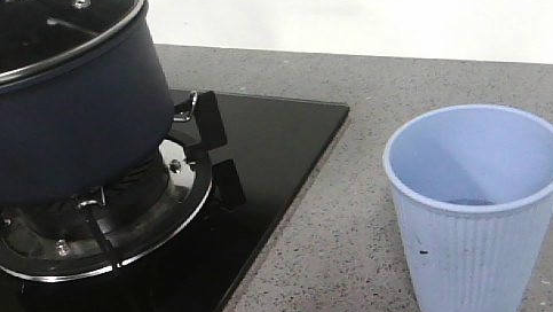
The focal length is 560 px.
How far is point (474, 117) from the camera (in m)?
0.291
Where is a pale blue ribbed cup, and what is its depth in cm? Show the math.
Pixel: (478, 173)
Edge pixels: (422, 311), (496, 105)
Apparent size = √((496 − 422)² + (311 − 105)²) = 219 px
Actual size ≈ 11.8 cm
Depth = focal length × actual size / apparent size = 560 × 11.8 / 219 = 30.2 cm
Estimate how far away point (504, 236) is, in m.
0.245
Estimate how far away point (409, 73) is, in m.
0.537
